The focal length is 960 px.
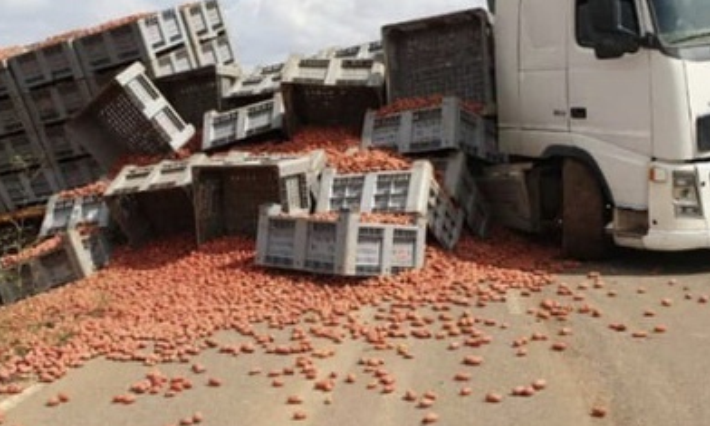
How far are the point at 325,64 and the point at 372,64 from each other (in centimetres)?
62

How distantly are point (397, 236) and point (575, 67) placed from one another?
8.68ft

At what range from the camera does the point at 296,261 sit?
965 centimetres

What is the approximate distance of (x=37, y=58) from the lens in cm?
1255

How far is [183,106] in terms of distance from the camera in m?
13.2

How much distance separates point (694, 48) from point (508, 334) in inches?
135

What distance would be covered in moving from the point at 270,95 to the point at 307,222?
3.35 metres

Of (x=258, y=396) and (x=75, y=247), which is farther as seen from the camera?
(x=75, y=247)

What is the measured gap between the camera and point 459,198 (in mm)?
10798

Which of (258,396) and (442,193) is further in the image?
(442,193)

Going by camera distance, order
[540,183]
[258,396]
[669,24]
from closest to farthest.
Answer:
[258,396] → [669,24] → [540,183]

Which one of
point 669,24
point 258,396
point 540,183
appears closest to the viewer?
point 258,396

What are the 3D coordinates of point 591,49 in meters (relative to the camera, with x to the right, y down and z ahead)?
(2.41, -1.67, 9.95)

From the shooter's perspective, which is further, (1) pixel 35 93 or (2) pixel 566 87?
(1) pixel 35 93

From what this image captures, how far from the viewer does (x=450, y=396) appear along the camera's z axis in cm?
645

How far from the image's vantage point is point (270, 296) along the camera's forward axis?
9.16 metres

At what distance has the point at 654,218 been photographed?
9521 mm

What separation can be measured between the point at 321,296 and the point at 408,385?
248 centimetres

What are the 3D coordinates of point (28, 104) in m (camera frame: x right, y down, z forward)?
(-4.40, -1.46, 12.66)

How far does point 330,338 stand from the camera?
314 inches

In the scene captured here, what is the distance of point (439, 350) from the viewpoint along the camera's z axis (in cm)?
755

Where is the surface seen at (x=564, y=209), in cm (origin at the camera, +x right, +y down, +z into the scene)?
(223, -4, 1044)

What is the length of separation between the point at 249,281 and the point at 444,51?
4203mm
